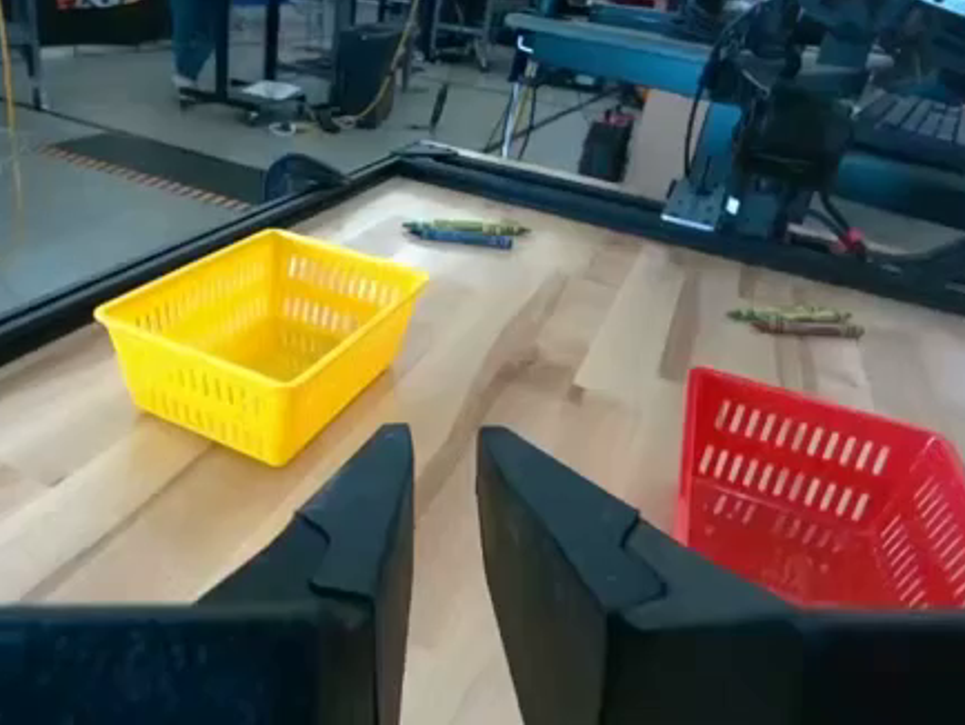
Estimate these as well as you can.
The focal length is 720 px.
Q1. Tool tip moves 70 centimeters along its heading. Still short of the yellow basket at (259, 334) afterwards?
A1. no

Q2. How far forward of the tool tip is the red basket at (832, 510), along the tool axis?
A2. Estimated 19.6 centimeters.

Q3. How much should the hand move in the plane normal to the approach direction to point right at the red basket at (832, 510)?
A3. Aligning the claw with the red basket at (832, 510) in the end effector's frame takes 20.4 centimeters right and 14.1 centimeters down.

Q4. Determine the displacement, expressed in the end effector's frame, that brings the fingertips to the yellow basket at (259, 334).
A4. It's 8.7 centimeters left, 9.7 centimeters down and 31.8 centimeters forward.

